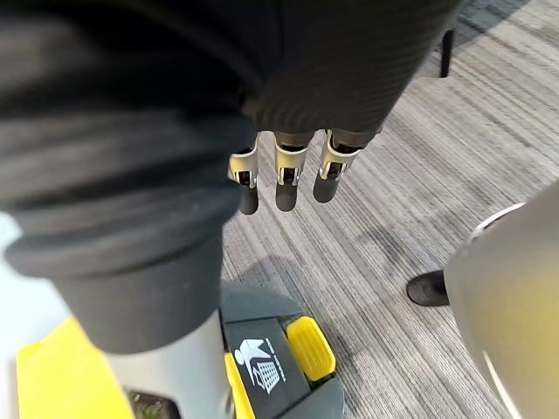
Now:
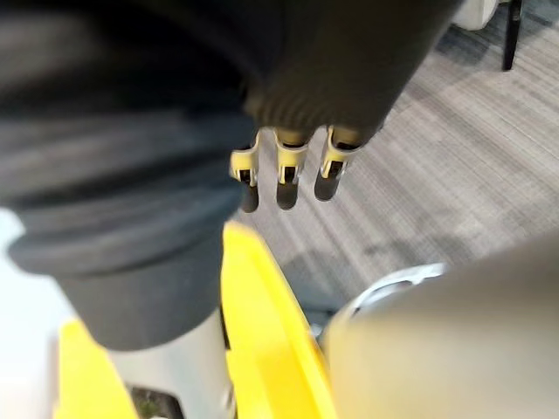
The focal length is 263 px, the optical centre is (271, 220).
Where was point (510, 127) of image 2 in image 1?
[444, 131]
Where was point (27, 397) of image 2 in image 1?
out of view
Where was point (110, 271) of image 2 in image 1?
on the gripper
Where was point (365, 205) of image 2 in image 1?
[318, 207]
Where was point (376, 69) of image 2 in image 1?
on the gripper
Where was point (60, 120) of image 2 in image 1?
on the gripper
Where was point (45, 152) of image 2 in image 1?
on the gripper
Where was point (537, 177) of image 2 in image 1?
[466, 178]
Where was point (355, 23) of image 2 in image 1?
on the gripper
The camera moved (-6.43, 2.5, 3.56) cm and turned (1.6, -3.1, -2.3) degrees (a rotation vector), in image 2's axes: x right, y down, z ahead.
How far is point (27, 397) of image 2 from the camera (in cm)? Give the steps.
Same point in image 1: out of view, so can't triangulate
Depth ≈ 31.8 cm
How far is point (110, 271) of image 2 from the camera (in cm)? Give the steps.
Same point in image 1: it moves with the camera, so can't triangulate
Depth ≈ 5.1 cm
